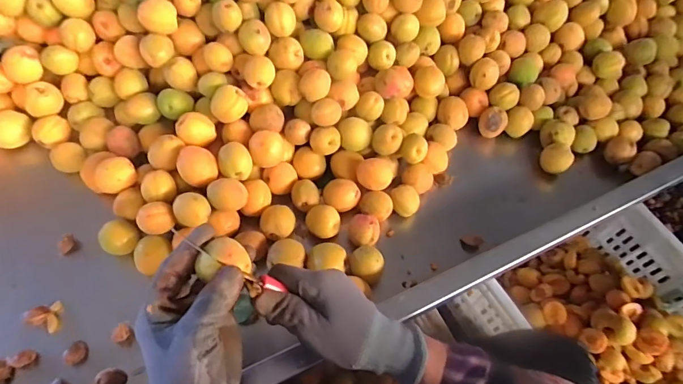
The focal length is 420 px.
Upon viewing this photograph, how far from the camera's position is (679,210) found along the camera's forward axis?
3.388 feet

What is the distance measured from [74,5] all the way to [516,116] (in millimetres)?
625

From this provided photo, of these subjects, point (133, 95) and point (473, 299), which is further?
point (473, 299)

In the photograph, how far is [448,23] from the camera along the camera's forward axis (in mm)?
627

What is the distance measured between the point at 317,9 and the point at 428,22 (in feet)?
0.551

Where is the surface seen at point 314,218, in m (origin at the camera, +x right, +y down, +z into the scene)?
(-0.033, 0.033, 0.512)

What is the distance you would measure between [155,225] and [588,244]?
2.680 ft

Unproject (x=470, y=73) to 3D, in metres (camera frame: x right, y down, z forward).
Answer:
(0.192, -0.175, 0.624)

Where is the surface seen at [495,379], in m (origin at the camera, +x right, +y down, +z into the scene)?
(0.126, 0.153, 0.345)

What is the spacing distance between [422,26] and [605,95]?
29.0cm

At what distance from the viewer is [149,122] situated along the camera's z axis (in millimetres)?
558

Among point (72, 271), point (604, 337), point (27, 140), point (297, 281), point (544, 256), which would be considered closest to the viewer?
point (297, 281)

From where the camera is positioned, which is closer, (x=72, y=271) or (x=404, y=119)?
(x=72, y=271)

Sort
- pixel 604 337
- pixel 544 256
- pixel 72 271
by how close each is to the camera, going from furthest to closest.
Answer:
pixel 544 256
pixel 604 337
pixel 72 271

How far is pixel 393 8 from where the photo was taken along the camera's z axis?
1.914ft

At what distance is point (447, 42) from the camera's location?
0.651 m

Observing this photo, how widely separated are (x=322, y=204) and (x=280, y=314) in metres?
0.217

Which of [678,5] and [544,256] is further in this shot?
[544,256]

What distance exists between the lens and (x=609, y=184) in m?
0.636

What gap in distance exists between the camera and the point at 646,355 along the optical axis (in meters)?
0.686

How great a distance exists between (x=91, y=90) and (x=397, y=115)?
1.371ft

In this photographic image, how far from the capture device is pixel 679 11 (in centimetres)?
69.7

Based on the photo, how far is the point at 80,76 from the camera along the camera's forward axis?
22.77 inches
